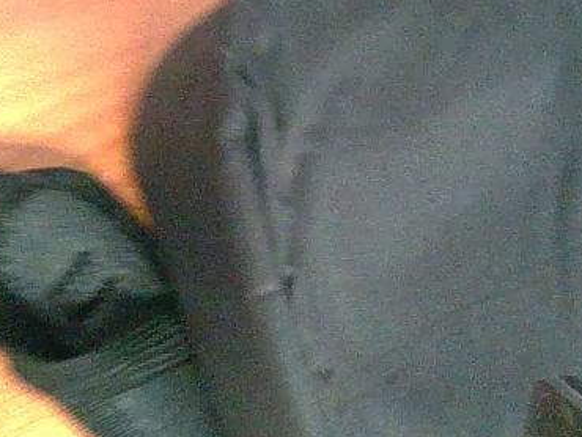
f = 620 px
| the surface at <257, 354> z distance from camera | 7.3 inches. |
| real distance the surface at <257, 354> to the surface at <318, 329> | 0.8 inches. |
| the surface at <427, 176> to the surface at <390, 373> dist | 2.8 inches. |
